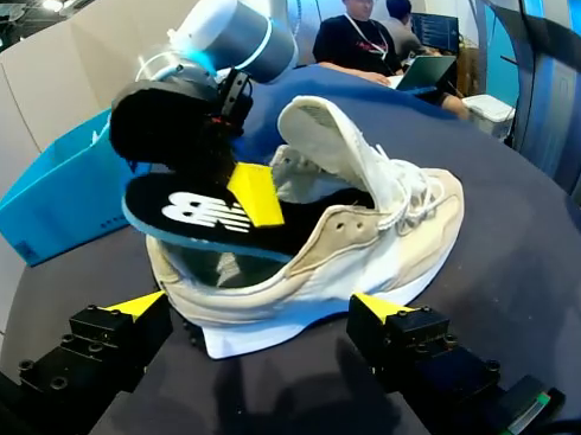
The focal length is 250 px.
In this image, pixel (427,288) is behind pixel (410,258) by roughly 3 cm.
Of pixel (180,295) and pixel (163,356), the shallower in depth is pixel (180,295).
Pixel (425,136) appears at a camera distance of 38 cm.
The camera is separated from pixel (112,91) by 175 cm.
